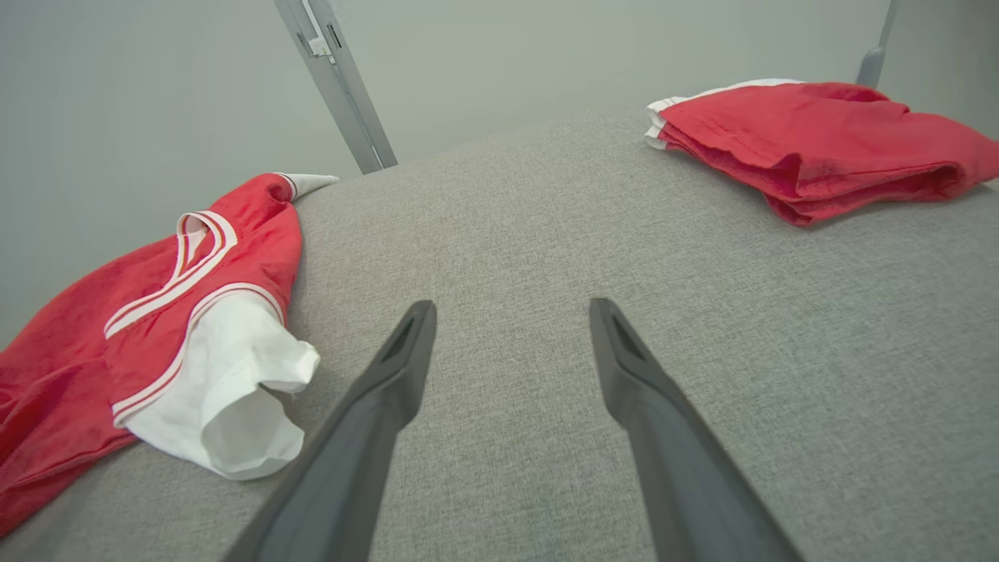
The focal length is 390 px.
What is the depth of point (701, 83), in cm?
73.2
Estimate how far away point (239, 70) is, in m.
0.62
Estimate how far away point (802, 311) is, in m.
0.18
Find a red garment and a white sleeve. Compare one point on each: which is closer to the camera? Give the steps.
Red garment: at (830, 147), depth ~ 21.1 cm
White sleeve: at (216, 422), depth ~ 15.7 cm
Compare the depths: 15.7 < 21.1
Answer: white sleeve
